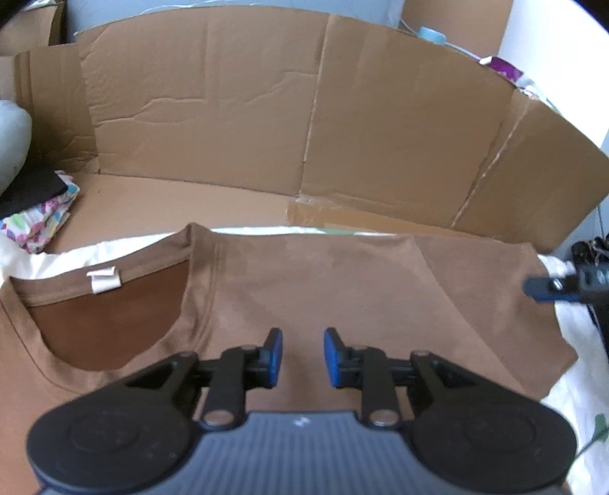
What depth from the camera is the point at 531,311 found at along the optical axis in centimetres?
23.4

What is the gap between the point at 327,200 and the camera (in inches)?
12.29

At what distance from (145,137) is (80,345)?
248 mm

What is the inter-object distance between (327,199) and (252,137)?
110 mm

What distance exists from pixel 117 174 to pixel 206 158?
0.147 m

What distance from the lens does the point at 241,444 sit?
4.8cm

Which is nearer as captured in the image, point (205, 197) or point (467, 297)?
point (467, 297)

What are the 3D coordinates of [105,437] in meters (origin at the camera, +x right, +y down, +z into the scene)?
(-0.044, 0.039, 0.041)

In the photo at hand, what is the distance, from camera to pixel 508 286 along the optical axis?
0.815 ft

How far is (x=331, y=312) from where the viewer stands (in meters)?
0.196

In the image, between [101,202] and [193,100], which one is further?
[101,202]

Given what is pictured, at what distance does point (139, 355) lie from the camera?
0.490 ft

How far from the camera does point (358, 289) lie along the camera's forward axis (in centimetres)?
21.1

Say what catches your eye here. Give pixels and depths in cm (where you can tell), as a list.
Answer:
- grey cushion (12,140)
- brown T-shirt (304,289): 20.2 cm
- tall cardboard wall (304,113): 24.3 cm
- white label (104,281): 17.5 cm
- white sheet (583,342)

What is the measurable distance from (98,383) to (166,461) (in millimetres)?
143

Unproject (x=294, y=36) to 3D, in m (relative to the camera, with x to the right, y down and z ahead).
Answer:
(-0.006, -0.199, 0.185)

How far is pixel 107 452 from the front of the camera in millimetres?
37

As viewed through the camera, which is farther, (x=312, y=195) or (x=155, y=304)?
(x=312, y=195)
